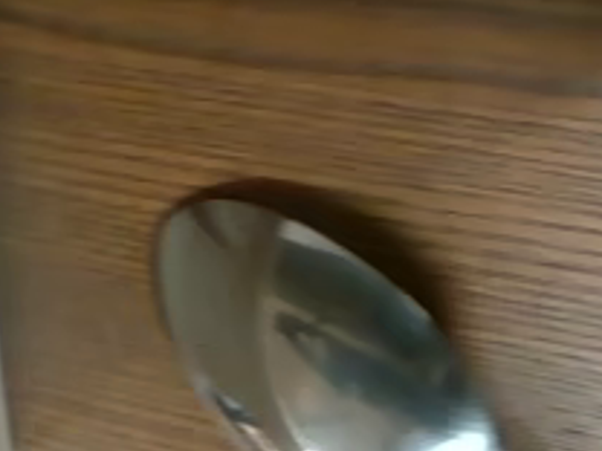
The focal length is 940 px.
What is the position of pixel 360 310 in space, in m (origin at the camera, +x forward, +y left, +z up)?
(0.150, -0.009, -0.013)

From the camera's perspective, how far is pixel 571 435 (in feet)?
0.509

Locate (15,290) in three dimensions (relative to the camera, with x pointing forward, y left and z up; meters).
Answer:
(0.171, 0.052, -0.012)

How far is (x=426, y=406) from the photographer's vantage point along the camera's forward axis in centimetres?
15.1

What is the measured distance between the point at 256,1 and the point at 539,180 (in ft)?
0.161

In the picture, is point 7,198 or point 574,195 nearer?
point 574,195

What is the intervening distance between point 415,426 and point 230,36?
0.220 feet

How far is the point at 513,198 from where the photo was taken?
0.140 metres

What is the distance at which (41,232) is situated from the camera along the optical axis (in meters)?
0.164

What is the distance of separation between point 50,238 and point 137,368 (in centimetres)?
2.8

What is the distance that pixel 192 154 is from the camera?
0.492 ft

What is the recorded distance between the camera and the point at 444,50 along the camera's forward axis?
133mm

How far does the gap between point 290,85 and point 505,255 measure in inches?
1.63

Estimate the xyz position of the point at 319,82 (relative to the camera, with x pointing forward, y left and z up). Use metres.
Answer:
(0.140, -0.003, 0.022)

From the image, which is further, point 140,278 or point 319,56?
point 140,278

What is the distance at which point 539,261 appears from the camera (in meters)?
0.144

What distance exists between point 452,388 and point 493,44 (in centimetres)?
5.5

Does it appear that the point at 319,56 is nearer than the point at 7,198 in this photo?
Yes

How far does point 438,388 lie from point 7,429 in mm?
85

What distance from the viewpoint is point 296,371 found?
15.4 cm

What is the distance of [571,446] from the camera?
0.512 ft
